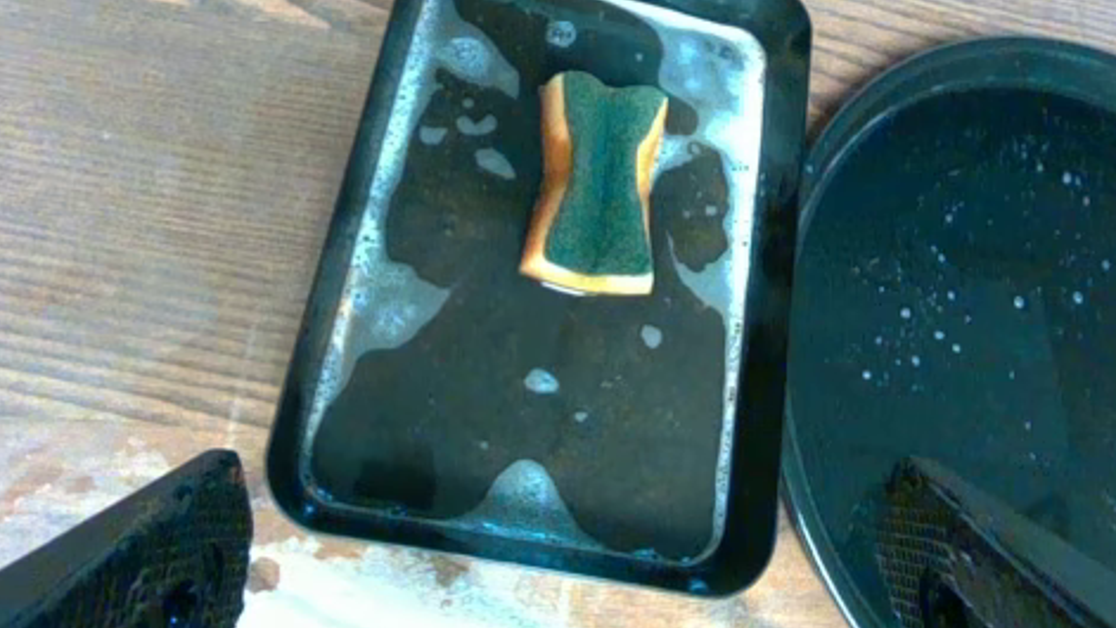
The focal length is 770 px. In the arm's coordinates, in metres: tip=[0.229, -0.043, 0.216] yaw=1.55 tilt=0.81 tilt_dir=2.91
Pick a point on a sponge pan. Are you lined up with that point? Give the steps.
Sponge pan: pixel (344, 306)
Going straight down, the gripper lands at: (440, 485)
Offset right in the image ≈ -0.042 m
Offset up in the image ≈ 0.067 m
Image right, in the arm's axes = (cos(yaw), sin(yaw)) = (cos(1.55), sin(1.55)) = (0.021, 1.000)
Image up, in the arm's axes = (-sin(yaw), cos(yaw)) = (-1.000, 0.021)
Move = offset right × image right + offset up × image up = -0.042 × (0.021, 1.000) + 0.067 × (-1.000, 0.021) = (-0.068, -0.041) m
Goal = tip + move = (0.229, -0.043) + (-0.068, -0.041) = (0.161, -0.084) m
Distance to move = √((-0.068)² + (-0.041)²) = 0.079 m
Lined up (within 0.02 m)? 0.079 ≥ 0.02, so no
